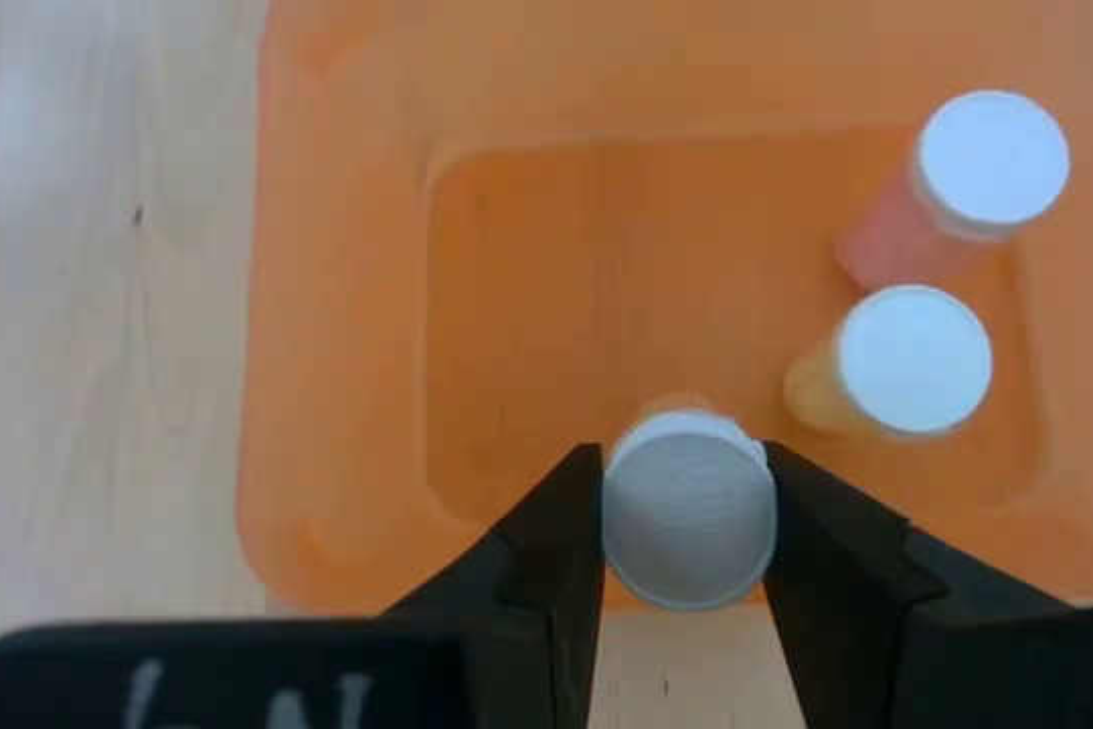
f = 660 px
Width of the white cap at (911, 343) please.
2.5 cm
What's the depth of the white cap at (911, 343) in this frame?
11.1 cm
